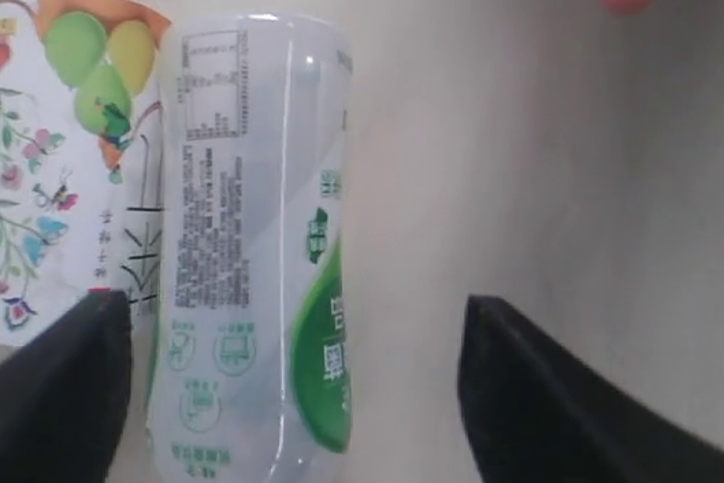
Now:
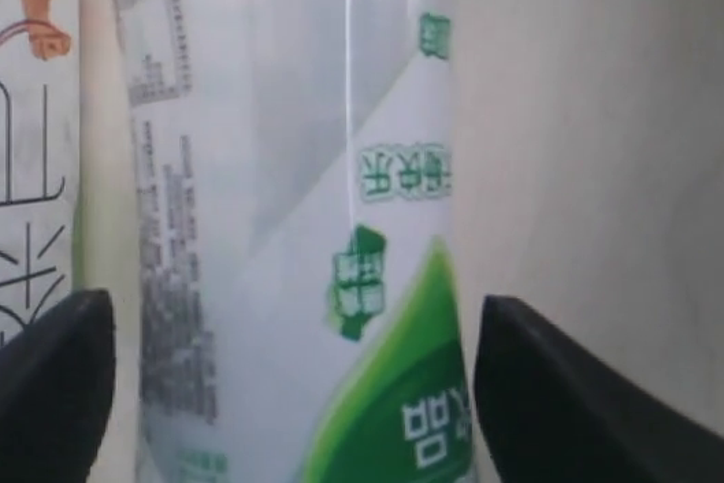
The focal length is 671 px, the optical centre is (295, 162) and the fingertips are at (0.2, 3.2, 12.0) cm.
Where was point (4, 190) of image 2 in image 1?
[140, 201]
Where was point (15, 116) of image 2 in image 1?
[149, 157]
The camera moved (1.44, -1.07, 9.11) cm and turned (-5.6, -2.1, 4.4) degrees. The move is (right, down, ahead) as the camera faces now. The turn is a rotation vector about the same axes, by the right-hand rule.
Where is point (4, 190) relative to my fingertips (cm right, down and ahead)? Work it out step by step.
In image 1: (140, 201)
Lens distortion: small
With the camera's turn undone = (140, 201) rotated by (5.6, 2.1, -4.4) degrees = (167, 146)
Parallax in x = 167 − 4 = 163 px
Pixels from centre = 167 − 295 = -128 px
Depth = (focal length × move right − pixels from centre × move ahead) / parallax = (671 × 1.44 − (-128) × 9.11) / 163 = (966.24 − (-1166.08)) / 163 = 2132.32 / 163 = 13.1 cm
Right of the camera = (x − centre x) × depth / focal length = (4 − 295) × 13.1 / 671 = -5.7 cm
Down from the camera = (y − centre y) × depth / focal length = (190 − 162) × 13.1 / 671 = 0.5 cm
Offset = (right, down, depth) − fingertips = (-5.7, 0.5, 13.1) − (0.2, 3.2, 12.0) = (-5.9, -2.7, 1.1) cm
If I closed now, would that point be between the fingertips? no
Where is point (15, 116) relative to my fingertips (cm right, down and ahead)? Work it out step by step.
In image 1: (149, 157)
Lens distortion: small
With the camera's turn undone = (149, 157) rotated by (5.6, 2.1, -4.4) degrees = (171, 102)
Parallax in x = 171 − 15 = 156 px
Pixels from centre = 171 − 295 = -124 px
Depth = (focal length × move right − pixels from centre × move ahead) / parallax = (671 × 1.44 − (-124) × 9.11) / 156 = (966.24 − (-1129.64)) / 156 = 2095.88 / 156 = 13.4 cm
Right of the camera = (x − centre x) × depth / focal length = (15 − 295) × 13.4 / 671 = -5.6 cm
Down from the camera = (y − centre y) × depth / focal length = (116 − 162) × 13.4 / 671 = -0.9 cm
Offset = (right, down, depth) − fingertips = (-5.6, -0.9, 13.4) − (0.2, 3.2, 12.0) = (-5.8, -4.1, 1.4) cm
If I closed now, would that point be between the fingertips? no
